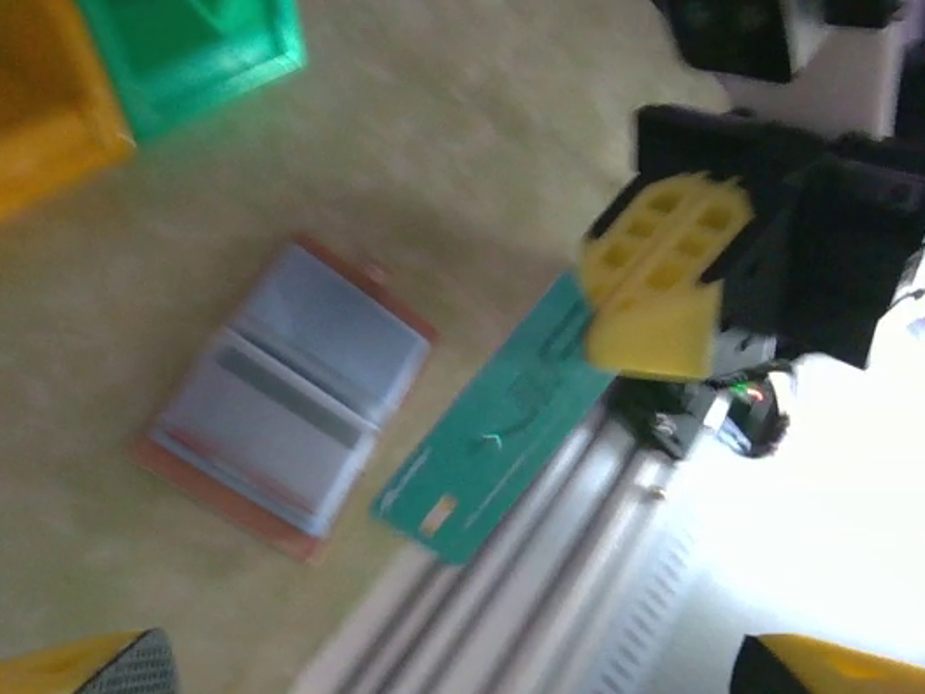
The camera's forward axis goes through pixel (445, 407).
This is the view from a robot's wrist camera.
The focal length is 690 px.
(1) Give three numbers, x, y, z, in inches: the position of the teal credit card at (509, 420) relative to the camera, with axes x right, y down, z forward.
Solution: (0.7, 0.2, 7.9)
